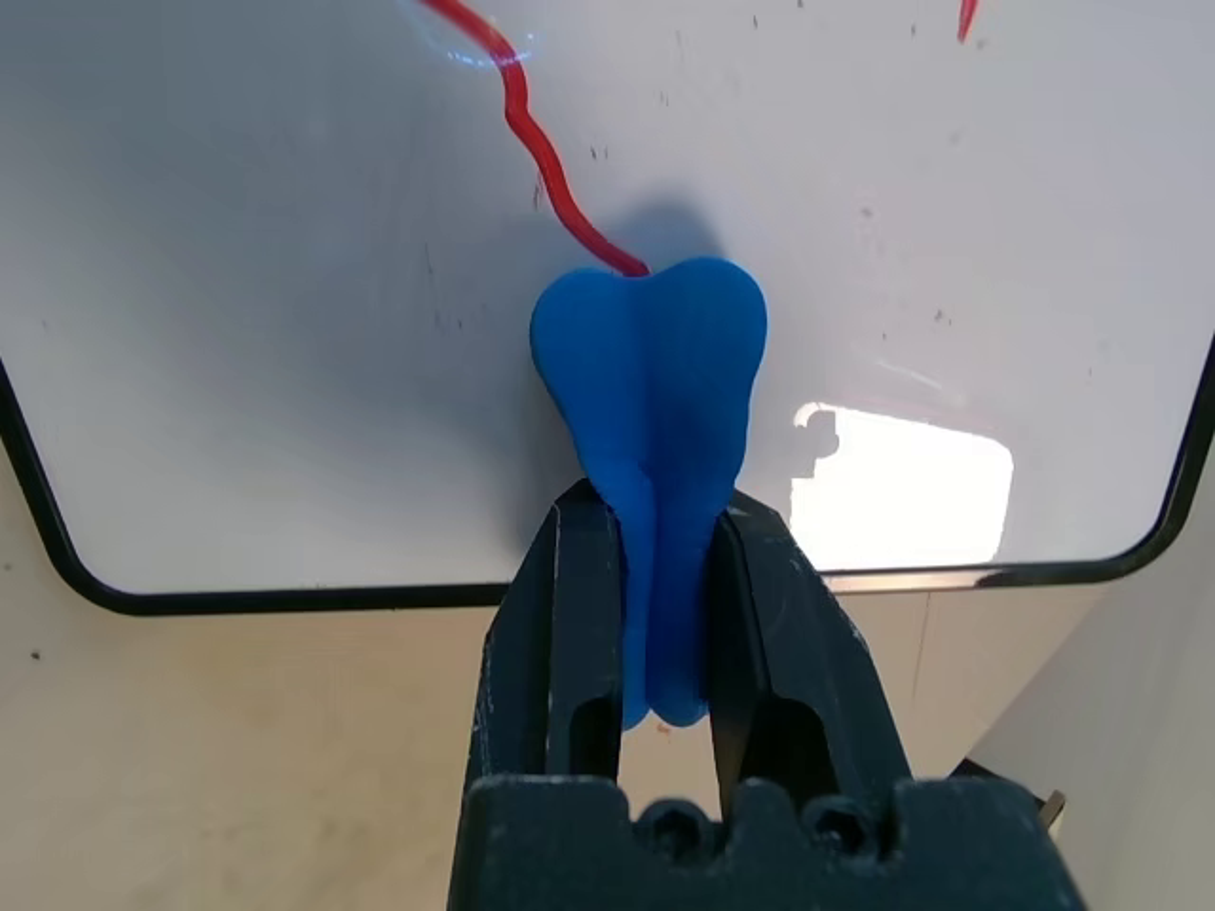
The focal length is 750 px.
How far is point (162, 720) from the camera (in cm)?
16.5
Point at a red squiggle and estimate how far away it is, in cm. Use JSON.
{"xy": [507, 57], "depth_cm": 11.4}
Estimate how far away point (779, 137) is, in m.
0.12
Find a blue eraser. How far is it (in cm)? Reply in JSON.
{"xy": [648, 361], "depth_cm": 10.5}
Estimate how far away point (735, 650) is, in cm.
9.2
